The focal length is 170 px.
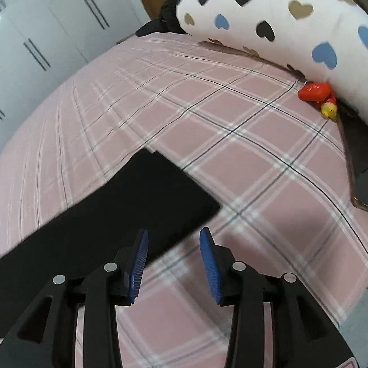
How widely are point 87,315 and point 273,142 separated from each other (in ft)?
0.731

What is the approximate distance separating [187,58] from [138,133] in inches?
11.34

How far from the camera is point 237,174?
0.577 feet

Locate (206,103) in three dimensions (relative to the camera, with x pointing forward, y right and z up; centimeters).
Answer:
(24.6, 3.7, 12.3)

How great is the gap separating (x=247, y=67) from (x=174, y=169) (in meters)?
0.278

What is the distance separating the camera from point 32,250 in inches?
7.69

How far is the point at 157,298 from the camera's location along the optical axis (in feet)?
0.438

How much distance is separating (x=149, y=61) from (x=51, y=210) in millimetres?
486

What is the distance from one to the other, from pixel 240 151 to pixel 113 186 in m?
0.163

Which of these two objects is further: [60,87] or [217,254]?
[60,87]

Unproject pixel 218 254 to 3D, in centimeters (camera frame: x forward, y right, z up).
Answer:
(9.0, 1.9, -3.9)

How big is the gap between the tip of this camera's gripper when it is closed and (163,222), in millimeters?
43

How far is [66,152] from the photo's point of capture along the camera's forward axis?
30.2 cm

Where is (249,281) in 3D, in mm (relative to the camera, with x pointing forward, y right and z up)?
(66, 30, -44)

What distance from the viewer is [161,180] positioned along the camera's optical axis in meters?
0.193

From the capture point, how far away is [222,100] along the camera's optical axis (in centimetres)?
24.1

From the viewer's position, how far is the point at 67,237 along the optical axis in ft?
0.621

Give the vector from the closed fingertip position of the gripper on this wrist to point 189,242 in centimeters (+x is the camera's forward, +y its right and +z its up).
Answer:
(2.5, 1.1, -1.3)

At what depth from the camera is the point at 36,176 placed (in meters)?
0.310

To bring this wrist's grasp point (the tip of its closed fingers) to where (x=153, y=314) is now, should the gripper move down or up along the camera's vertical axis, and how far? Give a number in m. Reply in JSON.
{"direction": "down", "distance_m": 0.081}

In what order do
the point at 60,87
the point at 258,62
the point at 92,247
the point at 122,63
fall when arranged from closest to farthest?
the point at 92,247, the point at 258,62, the point at 122,63, the point at 60,87

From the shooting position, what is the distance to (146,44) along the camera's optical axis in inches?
24.45

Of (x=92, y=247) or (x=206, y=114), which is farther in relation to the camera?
(x=206, y=114)

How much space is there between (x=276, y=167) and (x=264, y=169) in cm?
1.4

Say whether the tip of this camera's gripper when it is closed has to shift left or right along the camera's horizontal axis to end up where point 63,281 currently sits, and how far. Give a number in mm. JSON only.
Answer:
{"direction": "left", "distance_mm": 51}

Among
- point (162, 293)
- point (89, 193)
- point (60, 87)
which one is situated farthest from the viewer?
point (60, 87)

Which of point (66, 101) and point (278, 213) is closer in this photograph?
point (278, 213)
